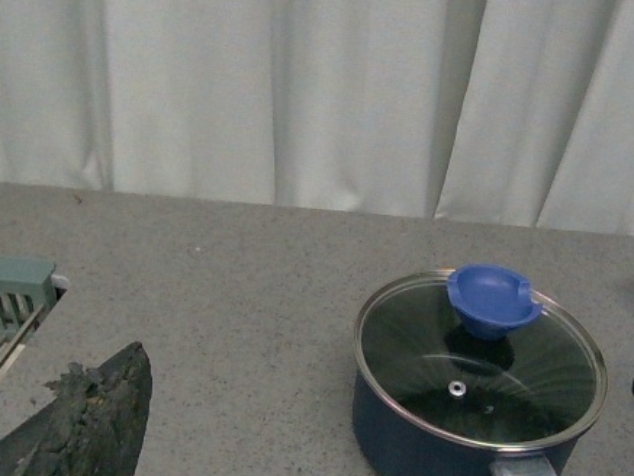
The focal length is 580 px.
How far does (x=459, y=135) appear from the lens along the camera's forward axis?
63.5 cm

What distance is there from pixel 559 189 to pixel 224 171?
39.7 cm

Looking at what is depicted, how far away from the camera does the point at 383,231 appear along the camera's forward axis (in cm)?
68.1

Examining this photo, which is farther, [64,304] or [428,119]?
[428,119]

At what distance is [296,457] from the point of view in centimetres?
40.5

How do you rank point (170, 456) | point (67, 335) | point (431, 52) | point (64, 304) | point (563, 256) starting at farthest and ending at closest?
point (563, 256), point (431, 52), point (64, 304), point (67, 335), point (170, 456)

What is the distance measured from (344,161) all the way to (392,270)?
0.152 metres

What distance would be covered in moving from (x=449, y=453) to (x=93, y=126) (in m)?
0.571

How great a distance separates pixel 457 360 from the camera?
0.410 metres

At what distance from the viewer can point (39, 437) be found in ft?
0.241

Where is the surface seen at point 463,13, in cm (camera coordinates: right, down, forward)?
(14.9, -22.8, 59.1)

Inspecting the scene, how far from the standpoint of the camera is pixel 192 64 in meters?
0.634

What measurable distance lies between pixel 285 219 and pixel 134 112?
212mm

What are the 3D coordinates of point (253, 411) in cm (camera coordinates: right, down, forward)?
(-4.9, 13.3, 44.1)

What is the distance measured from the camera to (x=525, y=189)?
2.263 ft

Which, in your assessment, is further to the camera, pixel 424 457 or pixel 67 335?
pixel 67 335

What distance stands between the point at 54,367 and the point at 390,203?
41.0 centimetres

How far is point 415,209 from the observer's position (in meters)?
0.706

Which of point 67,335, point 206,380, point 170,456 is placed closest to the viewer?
point 170,456

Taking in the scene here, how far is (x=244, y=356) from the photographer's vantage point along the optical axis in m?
0.493

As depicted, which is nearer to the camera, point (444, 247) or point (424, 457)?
point (424, 457)

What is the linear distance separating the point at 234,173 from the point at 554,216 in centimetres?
39.2

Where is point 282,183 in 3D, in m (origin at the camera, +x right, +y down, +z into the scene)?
(-0.042, -0.066, 0.718)
